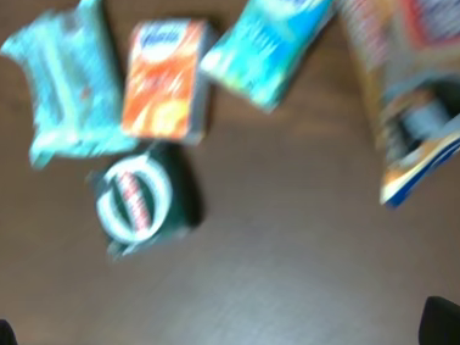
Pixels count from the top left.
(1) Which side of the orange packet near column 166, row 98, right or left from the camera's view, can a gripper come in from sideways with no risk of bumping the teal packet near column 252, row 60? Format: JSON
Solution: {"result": "left"}
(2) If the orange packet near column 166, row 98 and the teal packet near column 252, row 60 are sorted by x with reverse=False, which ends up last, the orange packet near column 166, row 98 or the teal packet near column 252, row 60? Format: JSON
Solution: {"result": "the teal packet"}
